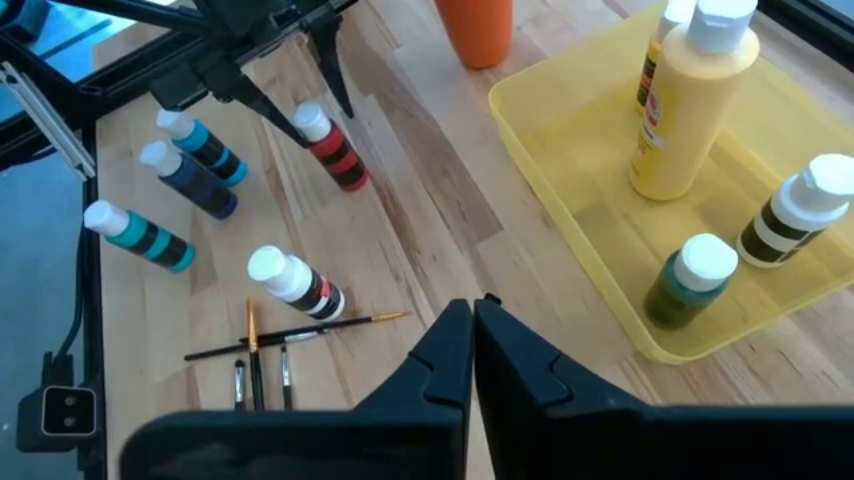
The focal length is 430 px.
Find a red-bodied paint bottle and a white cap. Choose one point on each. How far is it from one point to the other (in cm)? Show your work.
Red-bodied paint bottle: pixel (330, 147), depth ≈ 37.7 cm
White cap: pixel (707, 259), depth ≈ 22.8 cm
Difference across the image ≈ 25.4 cm
Depth difference = 37.7 − 22.8 = 14.9 cm
Distance = √(difference across the image² + depth difference²) = √(25.4² + 14.9²) = 29.4 cm
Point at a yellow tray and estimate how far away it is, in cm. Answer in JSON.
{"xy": [567, 119], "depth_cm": 41.1}
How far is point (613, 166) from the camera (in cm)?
37.8
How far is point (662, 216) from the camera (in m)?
0.348
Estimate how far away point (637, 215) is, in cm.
35.4
